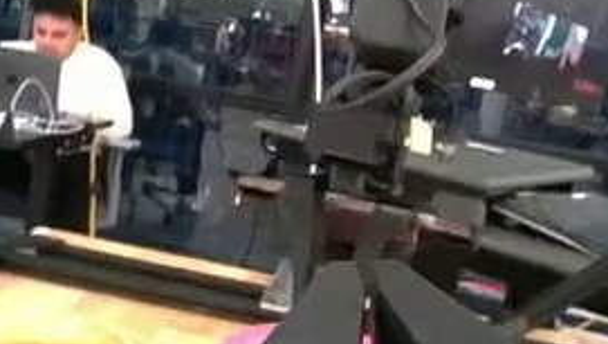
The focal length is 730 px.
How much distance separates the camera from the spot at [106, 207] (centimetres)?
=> approximately 246.4 cm
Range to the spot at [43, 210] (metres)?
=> approximately 2.130 m
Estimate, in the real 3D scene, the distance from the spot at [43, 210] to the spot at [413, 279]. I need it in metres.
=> approximately 2.181 m
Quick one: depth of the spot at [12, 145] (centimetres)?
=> approximately 195.0 cm
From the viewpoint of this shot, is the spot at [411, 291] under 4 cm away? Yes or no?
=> no
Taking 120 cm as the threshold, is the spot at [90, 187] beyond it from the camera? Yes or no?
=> yes
